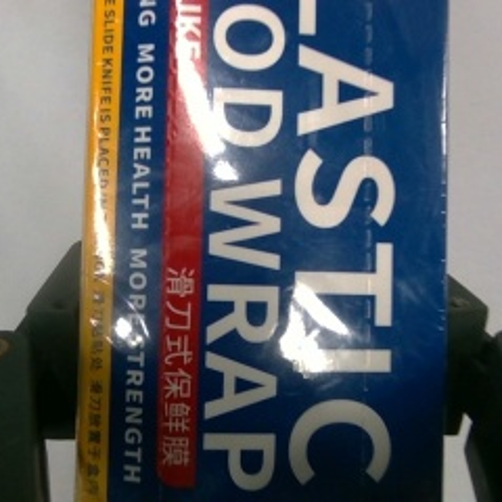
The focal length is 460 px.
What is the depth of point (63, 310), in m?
0.077
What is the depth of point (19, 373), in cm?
6.6
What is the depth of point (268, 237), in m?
0.071
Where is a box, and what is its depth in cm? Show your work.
Location: (262, 352)
Edge pixels: (83, 248), (443, 251)
Apparent size = sqrt((443 - 83)^2 + (251 - 248)^2) = 360 px
Physical size ≈ 5.7 cm
Distance from the camera = focal length * physical size / apparent size = 460 * 5.7 / 360 = 7.3 cm
